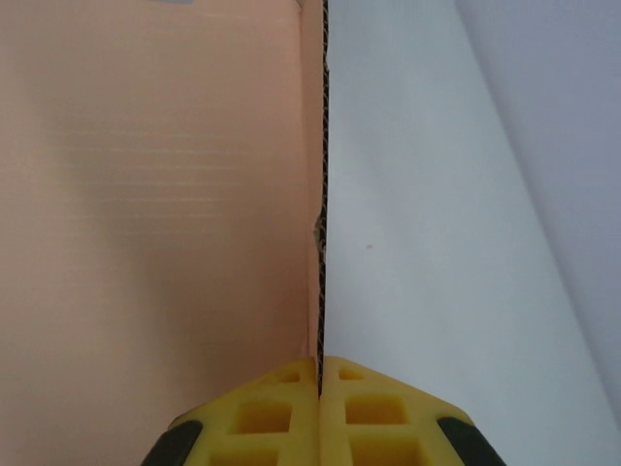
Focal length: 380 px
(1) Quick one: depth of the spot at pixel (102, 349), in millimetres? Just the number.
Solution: 125
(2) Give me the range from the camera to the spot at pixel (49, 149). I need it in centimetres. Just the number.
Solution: 12.6
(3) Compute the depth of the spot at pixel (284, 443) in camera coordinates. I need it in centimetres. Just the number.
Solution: 5.8
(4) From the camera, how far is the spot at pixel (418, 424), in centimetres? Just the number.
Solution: 6.1
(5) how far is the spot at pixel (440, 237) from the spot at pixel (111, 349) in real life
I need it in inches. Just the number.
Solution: 9.3
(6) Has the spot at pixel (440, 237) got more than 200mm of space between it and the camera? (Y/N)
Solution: Y.
